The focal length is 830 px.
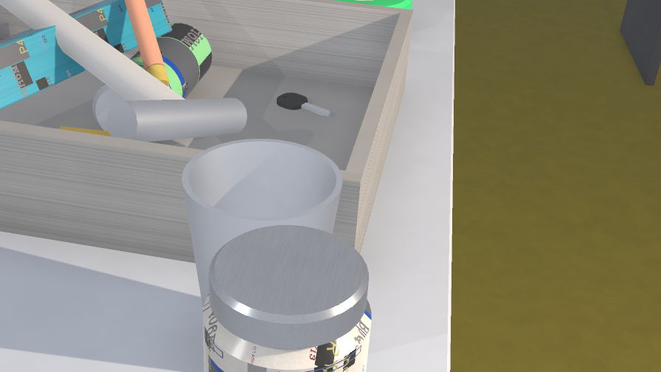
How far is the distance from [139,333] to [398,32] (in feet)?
1.099

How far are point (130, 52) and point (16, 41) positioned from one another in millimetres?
202

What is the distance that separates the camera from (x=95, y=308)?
474 millimetres

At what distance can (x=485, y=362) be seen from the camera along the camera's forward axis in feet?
5.747

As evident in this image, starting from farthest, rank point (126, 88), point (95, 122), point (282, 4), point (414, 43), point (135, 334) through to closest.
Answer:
point (414, 43)
point (282, 4)
point (95, 122)
point (126, 88)
point (135, 334)

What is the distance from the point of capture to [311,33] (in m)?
0.737

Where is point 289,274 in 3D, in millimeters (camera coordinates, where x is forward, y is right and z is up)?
(293, -14, -31)

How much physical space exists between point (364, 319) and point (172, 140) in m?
0.376

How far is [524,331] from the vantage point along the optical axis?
1844mm

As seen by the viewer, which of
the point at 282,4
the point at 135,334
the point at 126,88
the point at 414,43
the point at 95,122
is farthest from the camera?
the point at 414,43

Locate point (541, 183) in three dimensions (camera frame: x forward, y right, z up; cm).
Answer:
(241.1, 61.1, 0.7)

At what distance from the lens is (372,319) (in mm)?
480

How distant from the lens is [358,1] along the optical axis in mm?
854

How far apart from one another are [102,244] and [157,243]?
0.037 m

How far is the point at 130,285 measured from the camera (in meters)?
0.494

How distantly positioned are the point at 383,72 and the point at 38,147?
0.243 m

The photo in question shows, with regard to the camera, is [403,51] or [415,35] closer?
[403,51]

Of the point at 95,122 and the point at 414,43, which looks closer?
the point at 95,122

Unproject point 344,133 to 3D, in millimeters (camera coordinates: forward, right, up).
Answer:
(670, 12, 42)

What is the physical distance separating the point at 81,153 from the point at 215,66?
297 millimetres

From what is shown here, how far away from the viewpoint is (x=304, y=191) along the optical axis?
0.435 m

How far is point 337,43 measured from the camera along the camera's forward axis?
2.418ft
